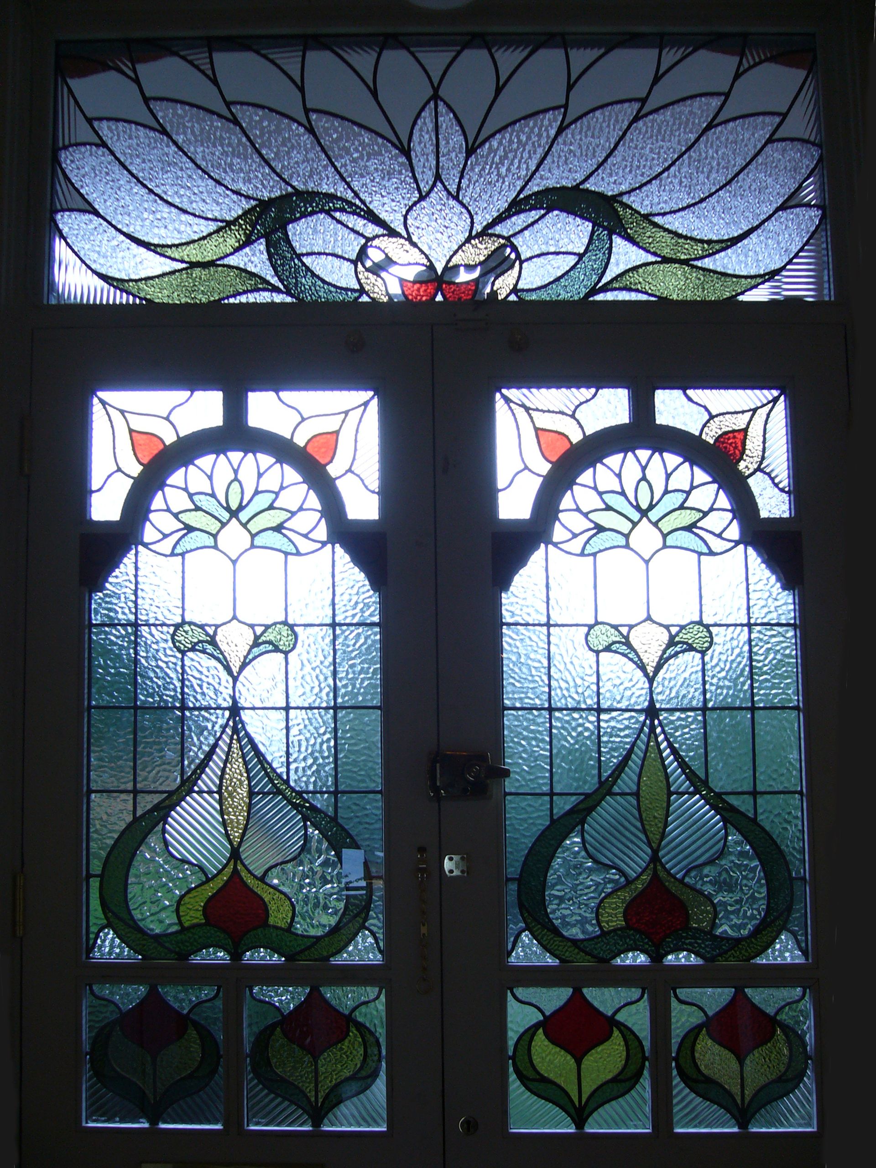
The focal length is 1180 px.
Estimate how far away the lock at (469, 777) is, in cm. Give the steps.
Edges: (428, 775), (510, 773)
Physical size: about 13.6 cm
Size in the image = sqrt((510 - 428)^2 + (775 - 773)^2) = 82 px
Distance = focal length * physical size / size in the image = 1180 * 13.6 / 82 = 195.7 cm
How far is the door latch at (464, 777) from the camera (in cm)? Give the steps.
Edges: (428, 775), (510, 773)
Physical size: about 13.6 cm
Size in the image = sqrt((510 - 428)^2 + (775 - 773)^2) = 82 px
Distance = focal length * physical size / size in the image = 1180 * 13.6 / 82 = 195.7 cm
